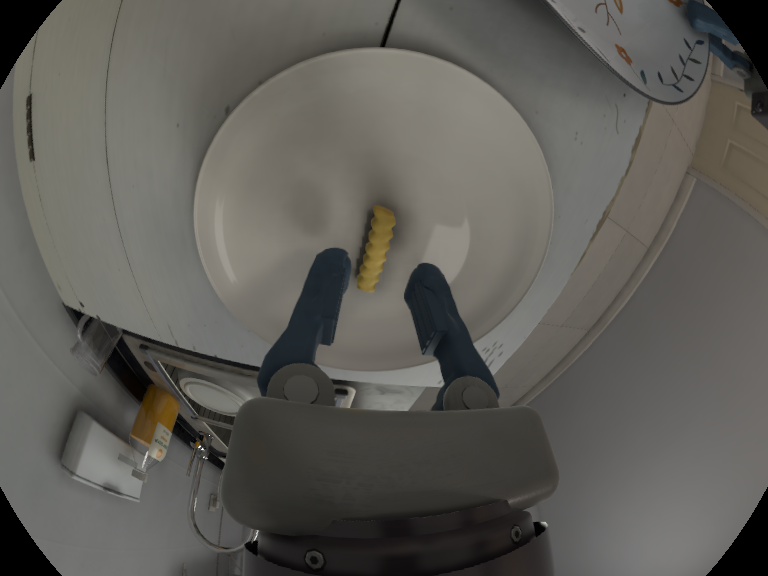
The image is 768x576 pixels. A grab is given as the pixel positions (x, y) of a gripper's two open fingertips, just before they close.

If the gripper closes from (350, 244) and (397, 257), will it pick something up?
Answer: Yes

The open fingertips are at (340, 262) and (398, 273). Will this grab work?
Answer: Yes

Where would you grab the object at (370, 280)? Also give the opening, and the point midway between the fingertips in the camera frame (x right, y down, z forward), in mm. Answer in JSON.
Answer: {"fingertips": [[353, 243], [397, 254]], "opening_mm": 25, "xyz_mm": [-4, -21, 139]}

